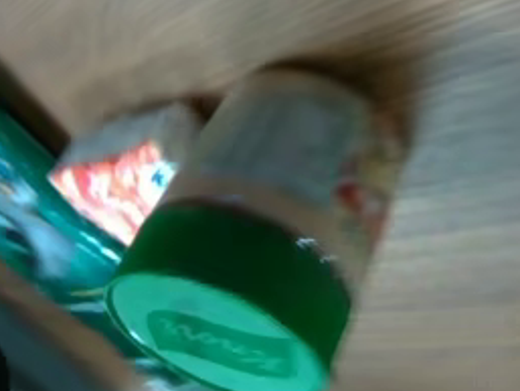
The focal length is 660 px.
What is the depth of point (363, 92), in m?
0.210
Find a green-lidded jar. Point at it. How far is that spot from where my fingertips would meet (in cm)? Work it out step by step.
Where the fingertips would meet: at (322, 377), depth ≈ 9.5 cm
Green-lidded jar: at (241, 270), depth ≈ 15.9 cm
Forward = object depth - fingertip depth = 15.9 - 9.5 = 6.4 cm
Right of the fingertips ≈ -2.0 cm
Down from the fingertips ≈ -0.2 cm
Distance = sqrt(forward^2 + right^2 + down^2) = sqrt(6.4^2 + (-2.0)^2 + (-0.2)^2) = 6.7 cm
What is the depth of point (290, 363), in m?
0.168
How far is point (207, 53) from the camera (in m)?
0.222
